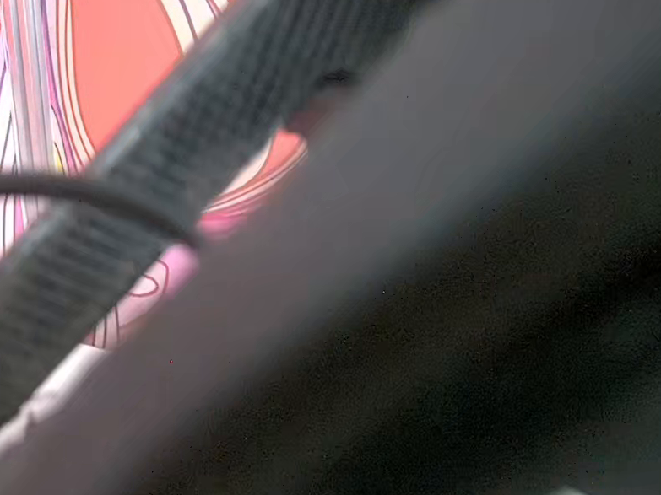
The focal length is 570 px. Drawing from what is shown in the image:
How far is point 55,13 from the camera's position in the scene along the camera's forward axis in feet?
2.06

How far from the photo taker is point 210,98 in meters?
0.06

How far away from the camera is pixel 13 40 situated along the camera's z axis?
62.1 cm

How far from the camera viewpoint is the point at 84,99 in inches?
25.49
